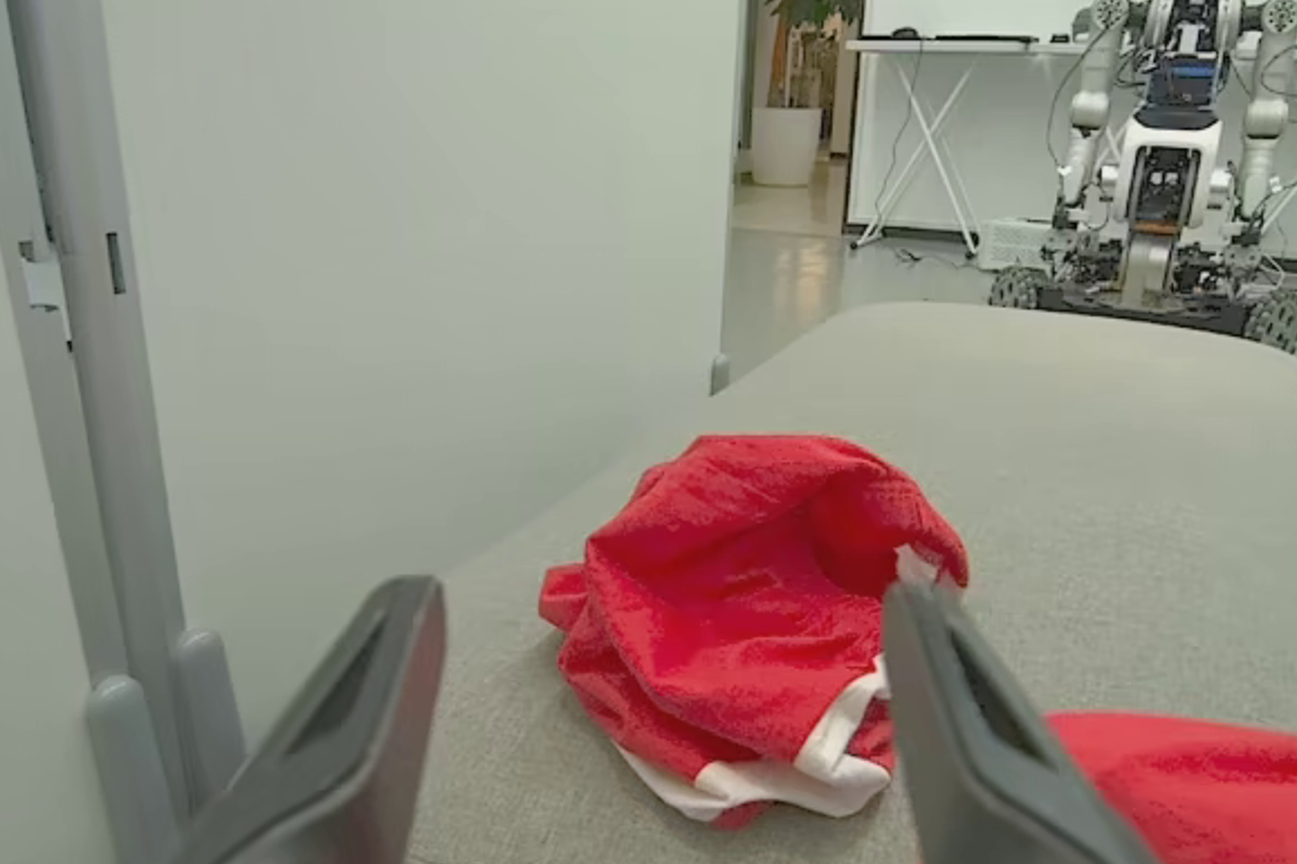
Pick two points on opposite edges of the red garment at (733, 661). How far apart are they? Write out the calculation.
True size ≈ 14.3 cm
Edges: (633, 764), (911, 480)
Size in the image = sqrt((911 - 633)^2 + (764 - 480)^2) = 397 px
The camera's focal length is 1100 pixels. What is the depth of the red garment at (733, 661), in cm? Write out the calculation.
Distance = focal length * true size / size in the image = 1100 * 14.3 / 397 = 39.6 cm
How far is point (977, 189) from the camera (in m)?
3.736
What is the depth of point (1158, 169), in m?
2.229
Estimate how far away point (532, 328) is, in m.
1.044
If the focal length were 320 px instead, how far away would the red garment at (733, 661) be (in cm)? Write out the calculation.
Distance = focal length * true size / size in the image = 320 * 14.3 / 397 = 11.5 cm
